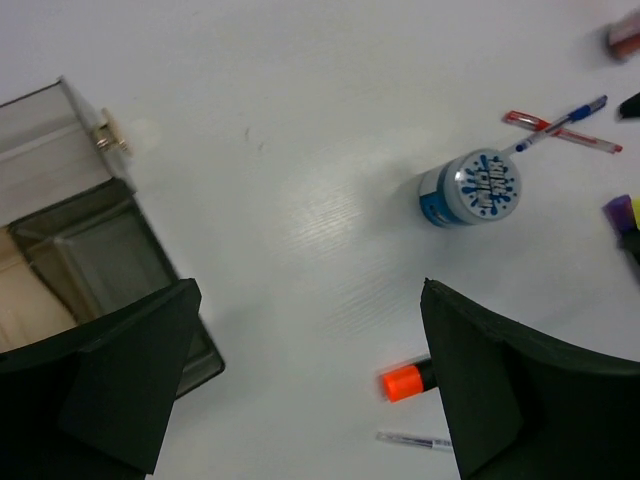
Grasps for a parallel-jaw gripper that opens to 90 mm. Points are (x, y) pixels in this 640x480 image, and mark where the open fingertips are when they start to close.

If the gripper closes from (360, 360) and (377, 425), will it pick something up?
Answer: No

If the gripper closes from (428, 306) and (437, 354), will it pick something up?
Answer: No

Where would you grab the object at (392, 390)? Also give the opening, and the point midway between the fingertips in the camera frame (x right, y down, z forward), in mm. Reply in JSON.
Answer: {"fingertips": [[399, 356], [410, 403]], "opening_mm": 47, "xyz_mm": [78, 133, 374]}

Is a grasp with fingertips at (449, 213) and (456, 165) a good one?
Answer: No

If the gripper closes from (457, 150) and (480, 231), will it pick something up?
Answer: Yes

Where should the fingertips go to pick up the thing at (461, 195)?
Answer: [[453, 147], [479, 235]]

